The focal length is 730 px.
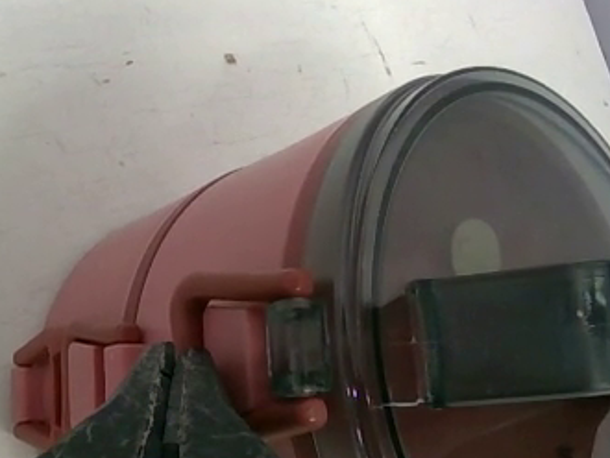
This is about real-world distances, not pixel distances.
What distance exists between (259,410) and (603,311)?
0.064m

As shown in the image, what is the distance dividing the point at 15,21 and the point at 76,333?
0.142 m

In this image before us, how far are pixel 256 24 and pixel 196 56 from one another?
0.146ft

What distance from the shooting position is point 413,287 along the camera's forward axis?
144mm

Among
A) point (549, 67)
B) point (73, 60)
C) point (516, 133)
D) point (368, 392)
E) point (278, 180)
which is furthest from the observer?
point (549, 67)

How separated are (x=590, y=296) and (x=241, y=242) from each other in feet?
0.232

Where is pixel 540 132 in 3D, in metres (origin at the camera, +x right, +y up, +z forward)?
(0.063, 0.026, 0.207)

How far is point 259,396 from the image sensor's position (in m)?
0.131

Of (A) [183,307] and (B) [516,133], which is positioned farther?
(B) [516,133]

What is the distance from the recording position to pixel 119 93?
0.960ft

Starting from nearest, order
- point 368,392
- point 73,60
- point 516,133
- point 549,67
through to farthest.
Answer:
point 368,392
point 516,133
point 73,60
point 549,67

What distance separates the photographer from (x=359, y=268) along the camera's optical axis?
0.459 ft

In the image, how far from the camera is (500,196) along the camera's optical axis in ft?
0.653

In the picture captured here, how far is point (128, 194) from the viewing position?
0.283 metres

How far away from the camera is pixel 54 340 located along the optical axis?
201 millimetres

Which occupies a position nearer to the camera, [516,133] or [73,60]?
[516,133]

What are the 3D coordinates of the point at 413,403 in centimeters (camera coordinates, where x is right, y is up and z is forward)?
(2.0, -3.3, 13.9)

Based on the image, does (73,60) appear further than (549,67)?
No

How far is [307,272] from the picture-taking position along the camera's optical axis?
138mm

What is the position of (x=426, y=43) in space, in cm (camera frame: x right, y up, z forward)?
(7.0, 10.9, 45.3)

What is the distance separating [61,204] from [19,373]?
7.1 cm

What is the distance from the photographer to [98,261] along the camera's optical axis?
235 millimetres

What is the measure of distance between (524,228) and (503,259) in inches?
0.52
